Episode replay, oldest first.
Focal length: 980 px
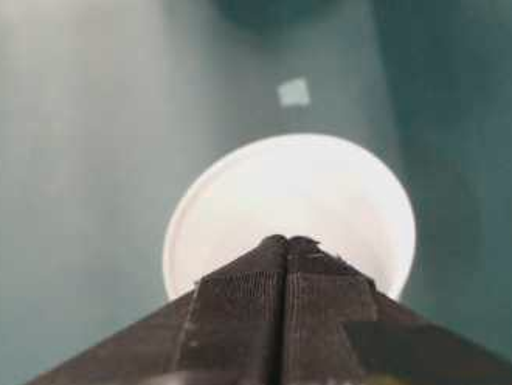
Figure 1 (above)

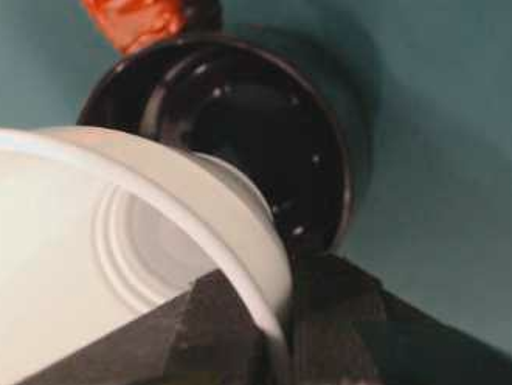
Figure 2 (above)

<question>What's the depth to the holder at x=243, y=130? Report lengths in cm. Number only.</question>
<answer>30.0</answer>
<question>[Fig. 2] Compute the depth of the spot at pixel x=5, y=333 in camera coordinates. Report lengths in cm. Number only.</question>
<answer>14.7</answer>
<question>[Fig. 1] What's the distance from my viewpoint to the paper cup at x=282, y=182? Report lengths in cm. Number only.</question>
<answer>33.1</answer>
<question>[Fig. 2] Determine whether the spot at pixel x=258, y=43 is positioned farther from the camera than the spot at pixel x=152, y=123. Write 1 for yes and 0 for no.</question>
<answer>0</answer>
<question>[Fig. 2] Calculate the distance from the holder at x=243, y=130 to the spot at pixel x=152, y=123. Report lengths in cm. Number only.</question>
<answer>2.8</answer>
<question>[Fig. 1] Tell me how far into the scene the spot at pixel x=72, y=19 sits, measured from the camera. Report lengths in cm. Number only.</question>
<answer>47.5</answer>
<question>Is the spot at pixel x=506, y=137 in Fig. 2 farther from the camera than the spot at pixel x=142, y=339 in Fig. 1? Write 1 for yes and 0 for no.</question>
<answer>1</answer>
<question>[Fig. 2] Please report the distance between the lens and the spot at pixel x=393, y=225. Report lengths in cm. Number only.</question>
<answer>30.4</answer>
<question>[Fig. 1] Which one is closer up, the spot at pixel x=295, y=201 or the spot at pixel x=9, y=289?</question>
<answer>spot at pixel x=295, y=201</answer>
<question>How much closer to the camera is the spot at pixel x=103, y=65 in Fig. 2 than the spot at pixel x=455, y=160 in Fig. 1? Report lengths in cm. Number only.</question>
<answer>6.9</answer>
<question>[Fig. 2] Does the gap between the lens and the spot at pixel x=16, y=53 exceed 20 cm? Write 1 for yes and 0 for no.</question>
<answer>1</answer>
